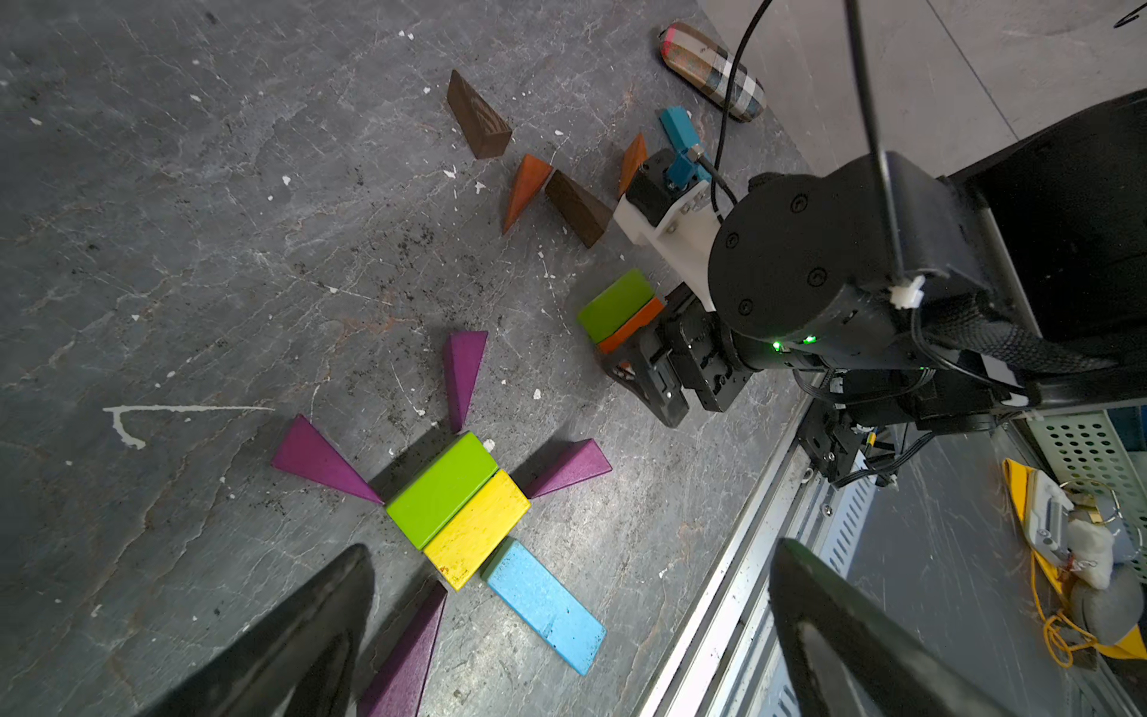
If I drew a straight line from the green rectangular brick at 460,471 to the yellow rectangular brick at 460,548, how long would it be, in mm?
39 mm.
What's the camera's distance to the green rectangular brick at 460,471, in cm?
23.6 cm.
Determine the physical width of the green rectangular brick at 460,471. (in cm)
3.0 cm.
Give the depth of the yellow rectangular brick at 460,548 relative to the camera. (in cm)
22.5 cm.
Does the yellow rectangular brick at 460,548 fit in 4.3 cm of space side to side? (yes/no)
Yes.
